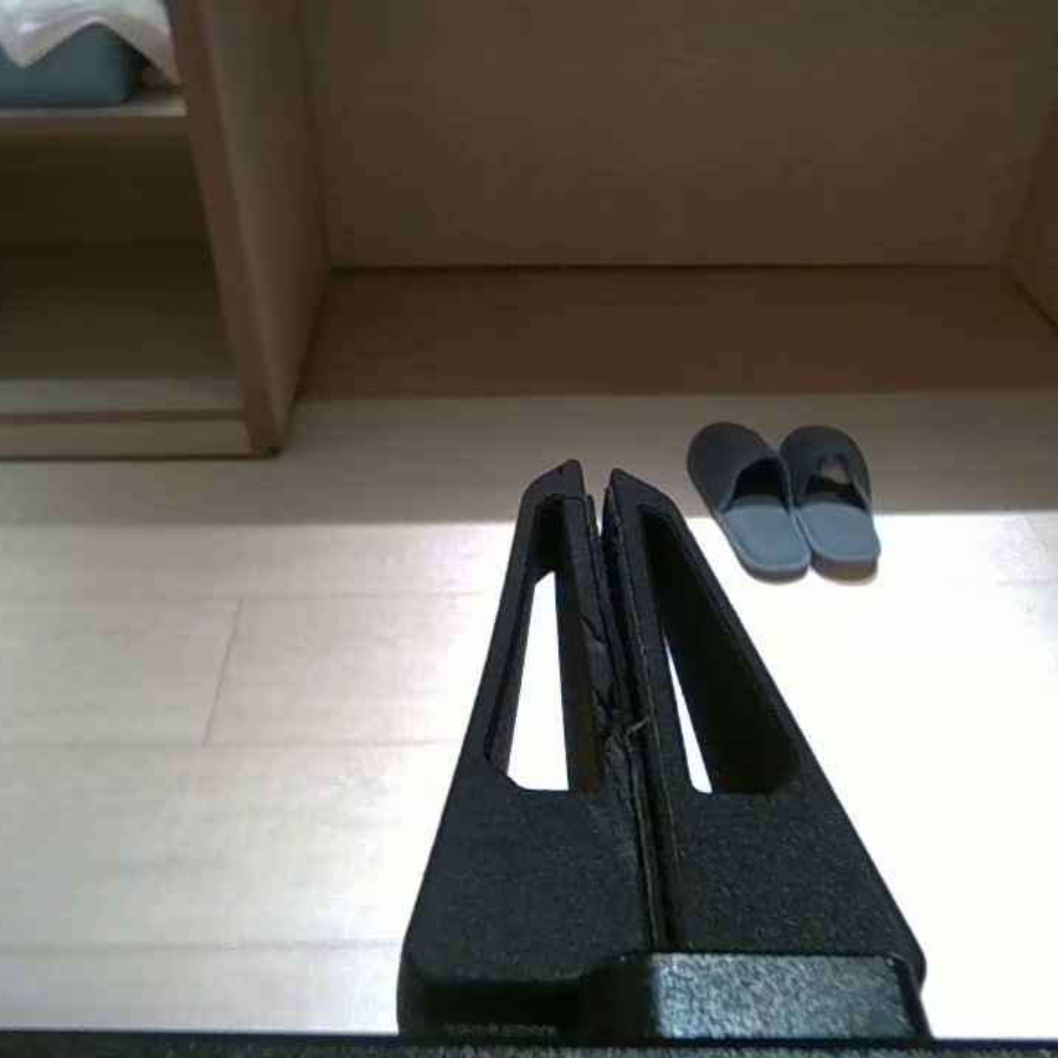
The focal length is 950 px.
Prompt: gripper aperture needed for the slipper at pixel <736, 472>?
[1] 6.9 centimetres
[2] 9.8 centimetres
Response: 2

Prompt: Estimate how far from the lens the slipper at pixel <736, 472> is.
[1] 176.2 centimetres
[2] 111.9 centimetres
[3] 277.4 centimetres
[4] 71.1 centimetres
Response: 2

